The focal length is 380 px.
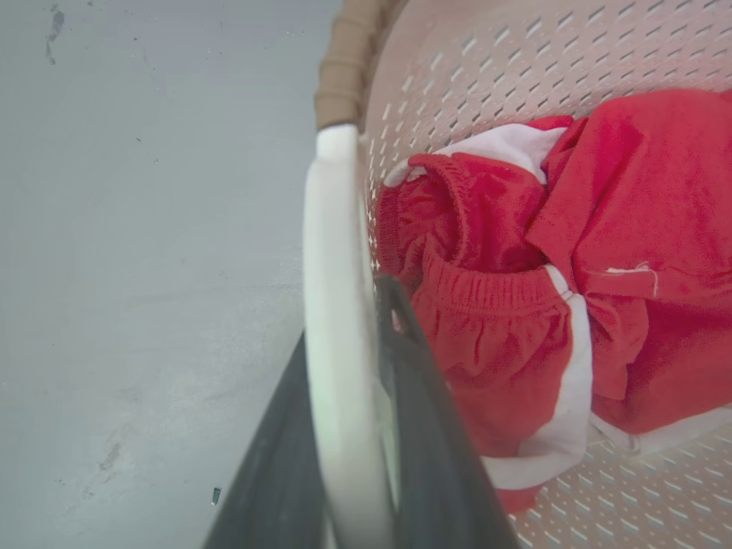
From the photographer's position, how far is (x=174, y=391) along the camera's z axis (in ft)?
0.82

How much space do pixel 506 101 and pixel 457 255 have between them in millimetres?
89

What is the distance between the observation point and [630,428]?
21.0 cm

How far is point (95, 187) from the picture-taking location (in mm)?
303

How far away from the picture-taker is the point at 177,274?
0.30m

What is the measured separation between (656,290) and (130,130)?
1.279 ft

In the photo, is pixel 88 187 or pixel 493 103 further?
pixel 88 187

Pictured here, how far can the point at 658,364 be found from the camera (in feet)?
0.65

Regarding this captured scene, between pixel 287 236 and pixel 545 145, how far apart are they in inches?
7.53

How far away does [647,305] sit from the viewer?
19.4 centimetres

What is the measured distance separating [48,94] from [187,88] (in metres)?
0.11

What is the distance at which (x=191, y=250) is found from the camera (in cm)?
30.2

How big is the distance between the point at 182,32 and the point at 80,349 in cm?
26.4

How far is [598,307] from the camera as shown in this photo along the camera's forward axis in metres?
0.18

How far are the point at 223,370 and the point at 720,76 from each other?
0.35 m

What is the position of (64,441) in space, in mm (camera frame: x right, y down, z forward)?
(-201, 112, 248)

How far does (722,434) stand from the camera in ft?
0.73

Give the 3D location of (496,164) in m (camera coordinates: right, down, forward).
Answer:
(0.069, -0.058, 0.194)

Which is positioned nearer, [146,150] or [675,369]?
[675,369]

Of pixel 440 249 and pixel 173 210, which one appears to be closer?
pixel 440 249

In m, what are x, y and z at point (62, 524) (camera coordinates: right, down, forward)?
(-0.201, 0.166, 0.244)
